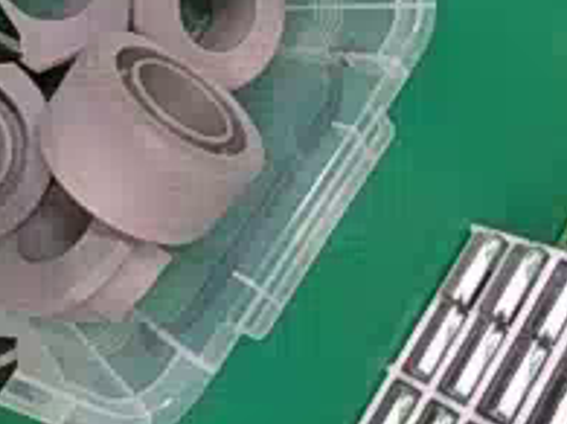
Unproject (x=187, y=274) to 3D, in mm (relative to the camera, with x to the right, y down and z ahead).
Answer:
(-51, 33, 334)

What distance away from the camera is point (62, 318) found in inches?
12.34

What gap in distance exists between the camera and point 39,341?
0.293 m

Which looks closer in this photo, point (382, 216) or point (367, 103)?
point (367, 103)

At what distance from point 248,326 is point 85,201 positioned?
0.098 metres

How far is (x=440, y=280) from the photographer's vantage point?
0.614m

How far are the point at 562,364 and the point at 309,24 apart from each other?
0.335 metres

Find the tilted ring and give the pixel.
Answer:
(149, 143)

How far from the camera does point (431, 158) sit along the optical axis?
572 millimetres

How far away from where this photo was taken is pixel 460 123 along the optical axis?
585mm

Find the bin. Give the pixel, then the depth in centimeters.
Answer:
(382,62), 32.6 centimeters

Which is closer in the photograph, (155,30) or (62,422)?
(62,422)

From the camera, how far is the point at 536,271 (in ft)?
1.798

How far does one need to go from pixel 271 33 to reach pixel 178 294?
6.35 inches

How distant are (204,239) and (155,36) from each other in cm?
11.1

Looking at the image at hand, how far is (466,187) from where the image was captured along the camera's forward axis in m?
0.610

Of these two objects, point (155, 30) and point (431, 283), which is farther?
point (431, 283)

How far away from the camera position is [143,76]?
0.989 ft

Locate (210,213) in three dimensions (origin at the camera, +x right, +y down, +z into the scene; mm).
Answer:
(-33, 1, 287)
